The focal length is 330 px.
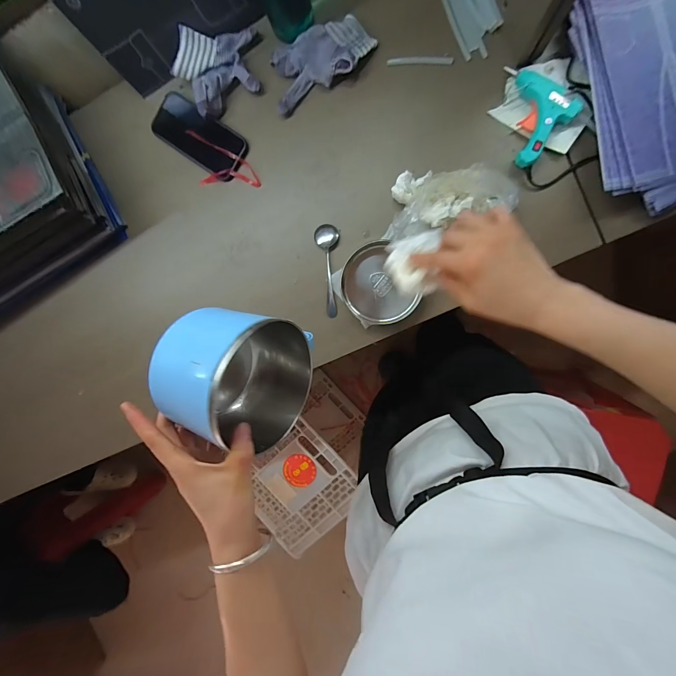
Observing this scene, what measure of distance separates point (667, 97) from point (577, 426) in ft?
1.656

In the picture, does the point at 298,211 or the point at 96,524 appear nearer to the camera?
the point at 298,211

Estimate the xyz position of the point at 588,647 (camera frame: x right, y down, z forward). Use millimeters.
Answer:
(112, 138, 146)

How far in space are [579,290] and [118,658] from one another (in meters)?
2.506

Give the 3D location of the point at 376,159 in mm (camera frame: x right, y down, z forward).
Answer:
(65, -300, 549)

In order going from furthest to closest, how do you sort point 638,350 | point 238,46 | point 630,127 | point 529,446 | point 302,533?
point 302,533, point 238,46, point 630,127, point 529,446, point 638,350

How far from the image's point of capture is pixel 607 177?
464 millimetres

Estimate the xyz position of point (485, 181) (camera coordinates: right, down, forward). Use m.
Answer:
(0.220, -0.233, 0.488)

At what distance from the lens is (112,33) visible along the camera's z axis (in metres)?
0.491

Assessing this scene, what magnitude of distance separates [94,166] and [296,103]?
39.4cm

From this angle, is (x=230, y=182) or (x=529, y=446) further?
(x=230, y=182)

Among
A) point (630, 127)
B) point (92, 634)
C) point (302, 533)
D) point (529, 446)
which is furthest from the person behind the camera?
point (92, 634)

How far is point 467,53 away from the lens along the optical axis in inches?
20.08

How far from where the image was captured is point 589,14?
453 mm

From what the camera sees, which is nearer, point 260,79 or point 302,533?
point 260,79

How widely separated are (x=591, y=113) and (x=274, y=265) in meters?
0.529

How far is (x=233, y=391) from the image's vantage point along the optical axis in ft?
1.283

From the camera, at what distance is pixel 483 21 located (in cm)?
49.8

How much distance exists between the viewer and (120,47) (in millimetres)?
510

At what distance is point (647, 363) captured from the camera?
0.266m

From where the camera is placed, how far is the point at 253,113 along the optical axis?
565mm

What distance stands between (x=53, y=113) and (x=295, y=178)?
444 millimetres

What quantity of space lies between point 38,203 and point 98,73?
1.154 ft
